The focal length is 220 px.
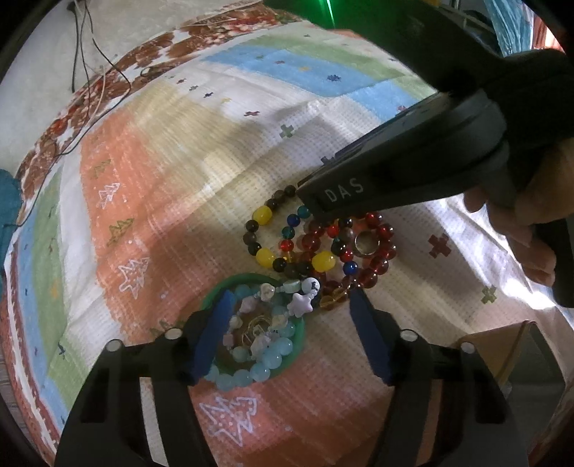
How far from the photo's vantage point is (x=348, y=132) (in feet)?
0.639

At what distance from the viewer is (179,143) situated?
0.212 m

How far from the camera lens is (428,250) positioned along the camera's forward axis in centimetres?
14.0

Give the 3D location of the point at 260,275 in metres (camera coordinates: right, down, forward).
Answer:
(-0.020, 0.026, 0.147)

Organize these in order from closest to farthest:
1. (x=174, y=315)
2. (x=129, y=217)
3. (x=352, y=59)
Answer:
1. (x=174, y=315)
2. (x=129, y=217)
3. (x=352, y=59)

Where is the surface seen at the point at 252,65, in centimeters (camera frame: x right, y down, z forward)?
(-6.6, -29.6, 29.2)

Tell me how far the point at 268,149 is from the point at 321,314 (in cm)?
14.7

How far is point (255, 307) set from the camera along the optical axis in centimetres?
13.7

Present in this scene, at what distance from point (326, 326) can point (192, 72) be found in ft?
1.560

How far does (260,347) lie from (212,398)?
0.171ft

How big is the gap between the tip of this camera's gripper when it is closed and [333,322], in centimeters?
3.4

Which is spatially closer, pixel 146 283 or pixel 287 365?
pixel 287 365

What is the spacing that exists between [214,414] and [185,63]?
1.999 feet

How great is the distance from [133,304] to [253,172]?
151mm

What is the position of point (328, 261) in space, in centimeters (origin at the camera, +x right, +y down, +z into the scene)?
(2.3, 1.5, 13.6)

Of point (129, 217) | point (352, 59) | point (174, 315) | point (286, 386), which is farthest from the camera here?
point (352, 59)

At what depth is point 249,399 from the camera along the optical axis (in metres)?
0.112

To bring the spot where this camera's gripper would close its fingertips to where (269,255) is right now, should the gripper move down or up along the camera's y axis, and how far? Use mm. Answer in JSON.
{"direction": "up", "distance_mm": 23}

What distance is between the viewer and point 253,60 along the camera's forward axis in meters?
0.305

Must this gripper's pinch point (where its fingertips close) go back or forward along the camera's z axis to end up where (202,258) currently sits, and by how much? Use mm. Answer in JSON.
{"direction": "forward", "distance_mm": 26}

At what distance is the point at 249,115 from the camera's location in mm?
216

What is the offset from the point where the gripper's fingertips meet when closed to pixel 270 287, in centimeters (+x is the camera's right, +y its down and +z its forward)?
(-1.3, -0.4, 0.3)

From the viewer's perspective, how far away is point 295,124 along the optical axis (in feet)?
0.658

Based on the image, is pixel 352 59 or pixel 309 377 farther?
pixel 352 59

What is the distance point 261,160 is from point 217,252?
8.9 cm

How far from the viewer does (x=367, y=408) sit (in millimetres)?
105
